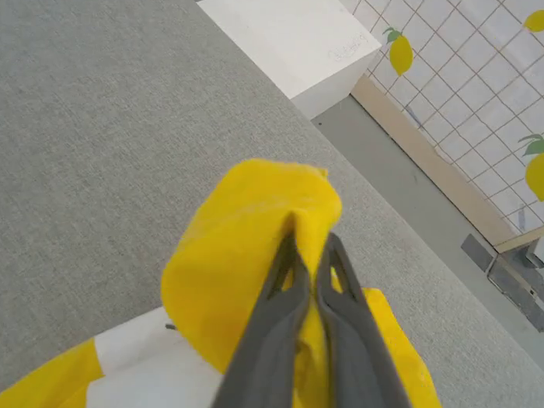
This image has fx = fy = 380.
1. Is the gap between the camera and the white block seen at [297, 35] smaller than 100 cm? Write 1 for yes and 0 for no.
1
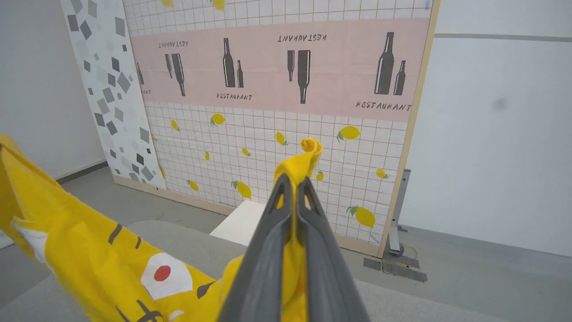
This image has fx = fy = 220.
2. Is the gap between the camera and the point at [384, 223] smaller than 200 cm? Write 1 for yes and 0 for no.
1
